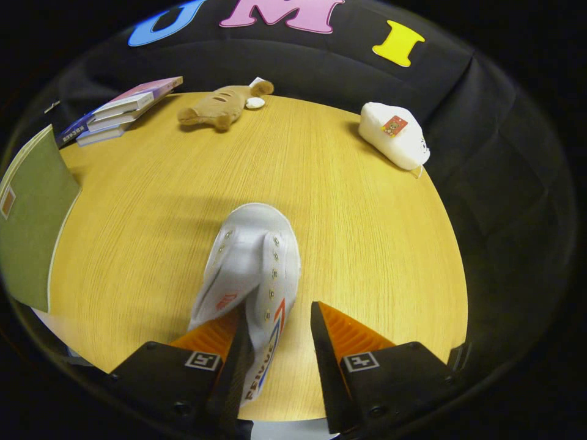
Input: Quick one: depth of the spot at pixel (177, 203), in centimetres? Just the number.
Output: 24
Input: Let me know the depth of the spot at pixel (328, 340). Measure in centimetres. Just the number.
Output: 9
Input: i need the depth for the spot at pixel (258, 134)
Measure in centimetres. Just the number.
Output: 36
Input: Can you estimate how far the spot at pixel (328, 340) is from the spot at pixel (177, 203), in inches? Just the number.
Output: 10
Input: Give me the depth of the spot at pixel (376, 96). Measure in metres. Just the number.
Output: 0.55
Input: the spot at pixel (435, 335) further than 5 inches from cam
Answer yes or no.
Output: Yes
